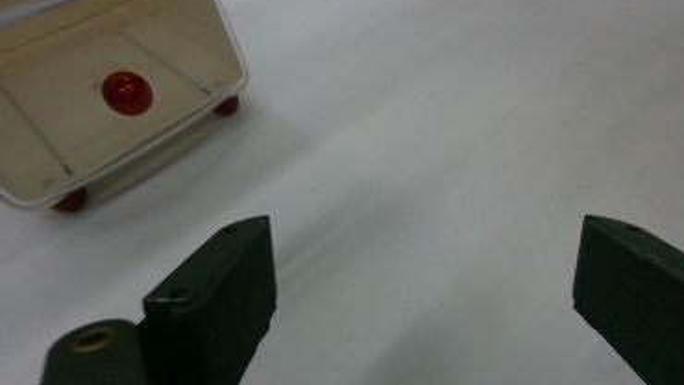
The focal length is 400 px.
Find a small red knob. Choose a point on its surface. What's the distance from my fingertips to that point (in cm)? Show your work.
Where the fingertips would meet: at (426, 236), depth ≈ 11.4 cm
Small red knob: at (126, 89), depth ≈ 15.9 cm
Ahead = object depth - fingertip depth = 15.9 - 11.4 = 4.5 cm
Right of the fingertips ≈ -11.6 cm
Down from the fingertips ≈ -5.5 cm
Total distance = √(ahead² + right² + down²) = √(4.5² + (-11.6)² + (-5.5)²) = 13.6 cm
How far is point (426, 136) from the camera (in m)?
0.218
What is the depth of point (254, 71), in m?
0.272
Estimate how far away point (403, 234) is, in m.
0.178
